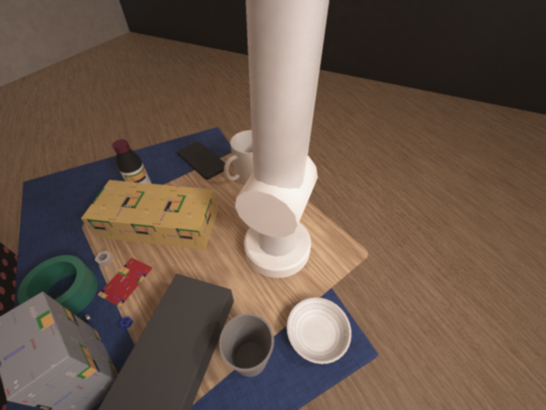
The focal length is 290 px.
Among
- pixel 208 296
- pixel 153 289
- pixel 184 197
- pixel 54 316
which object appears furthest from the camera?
pixel 184 197

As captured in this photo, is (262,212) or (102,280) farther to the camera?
(102,280)

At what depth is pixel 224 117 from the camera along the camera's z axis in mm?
2331

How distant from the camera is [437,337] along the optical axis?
120.3cm

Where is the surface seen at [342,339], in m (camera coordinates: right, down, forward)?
(0.111, 0.214, 0.457)

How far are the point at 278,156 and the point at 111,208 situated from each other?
0.399m

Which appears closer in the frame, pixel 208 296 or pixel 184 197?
pixel 208 296

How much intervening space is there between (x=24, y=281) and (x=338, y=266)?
55.4cm

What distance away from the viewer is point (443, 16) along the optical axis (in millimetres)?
2205

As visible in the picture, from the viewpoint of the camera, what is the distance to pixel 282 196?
393 millimetres

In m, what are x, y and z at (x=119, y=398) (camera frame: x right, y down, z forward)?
(-0.200, 0.252, 0.376)

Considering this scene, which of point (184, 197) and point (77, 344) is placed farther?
point (184, 197)

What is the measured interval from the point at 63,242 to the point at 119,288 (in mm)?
183

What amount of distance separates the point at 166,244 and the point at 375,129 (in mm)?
2019

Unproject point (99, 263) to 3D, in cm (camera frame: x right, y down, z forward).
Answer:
(-33.2, 11.2, 55.0)

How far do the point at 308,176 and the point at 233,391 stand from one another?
1.105 feet

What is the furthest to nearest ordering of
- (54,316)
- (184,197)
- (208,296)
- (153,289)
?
(184,197), (153,289), (208,296), (54,316)

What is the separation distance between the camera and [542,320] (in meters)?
1.246

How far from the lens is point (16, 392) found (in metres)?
0.294

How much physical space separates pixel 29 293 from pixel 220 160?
47.0cm

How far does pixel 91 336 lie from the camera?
43.3cm

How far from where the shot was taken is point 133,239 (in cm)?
59.1

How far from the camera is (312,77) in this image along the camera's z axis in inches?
11.62
